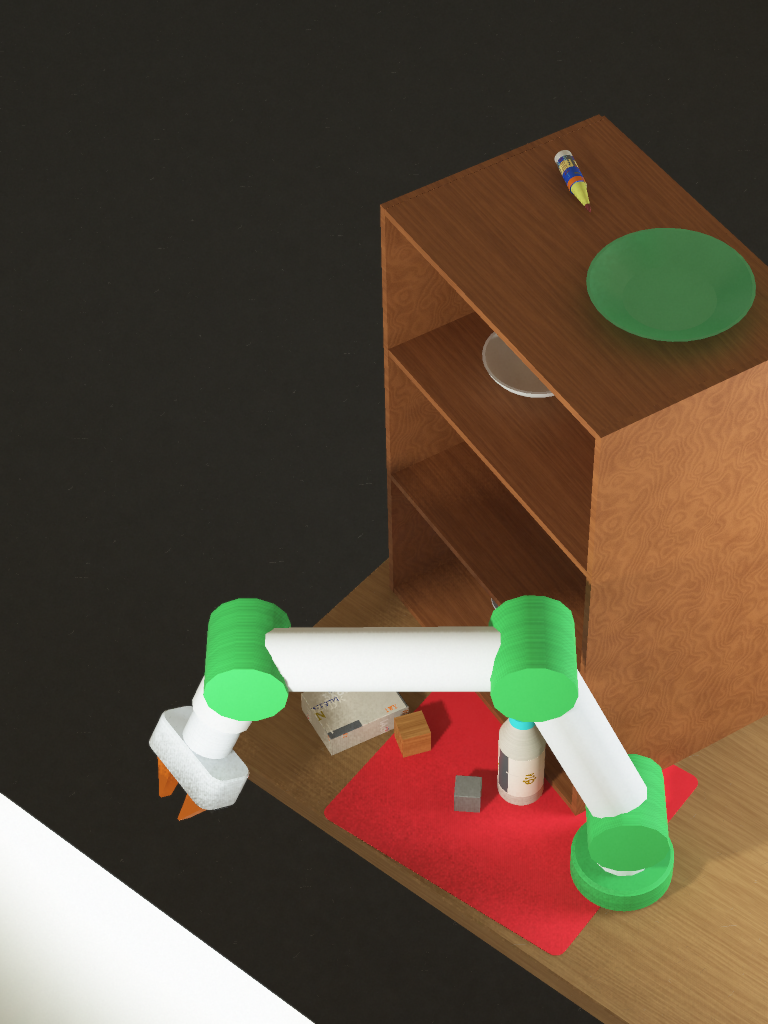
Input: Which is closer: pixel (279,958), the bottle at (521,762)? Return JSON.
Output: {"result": "bottle at (521,762)"}
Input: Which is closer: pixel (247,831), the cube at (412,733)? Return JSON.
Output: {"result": "cube at (412,733)"}
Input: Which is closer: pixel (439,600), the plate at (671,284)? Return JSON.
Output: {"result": "plate at (671,284)"}
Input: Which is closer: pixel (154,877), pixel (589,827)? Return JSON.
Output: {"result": "pixel (589,827)"}
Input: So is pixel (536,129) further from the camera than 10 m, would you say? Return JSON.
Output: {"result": false}
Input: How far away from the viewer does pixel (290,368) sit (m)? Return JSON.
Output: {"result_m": 4.07}
